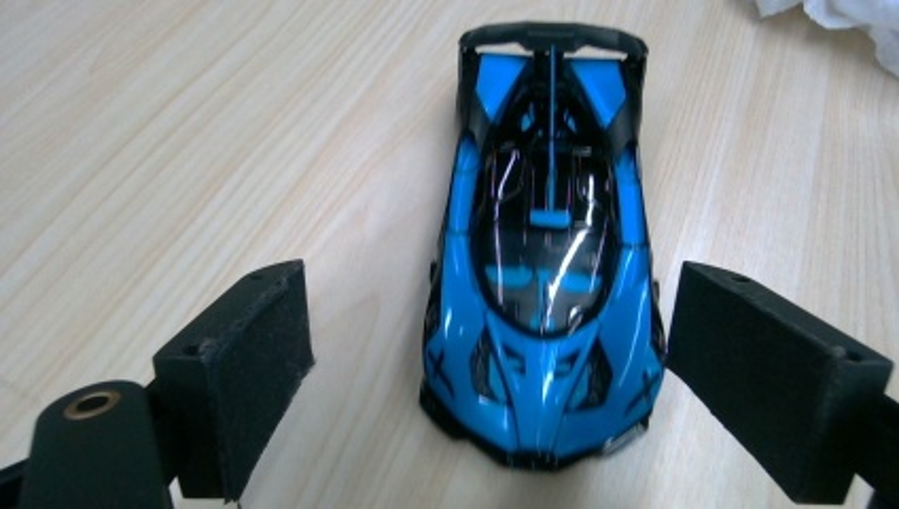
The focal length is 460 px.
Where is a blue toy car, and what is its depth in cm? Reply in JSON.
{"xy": [543, 340], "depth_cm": 12.8}
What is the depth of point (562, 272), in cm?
13.5
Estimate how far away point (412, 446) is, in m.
0.14
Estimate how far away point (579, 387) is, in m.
0.12
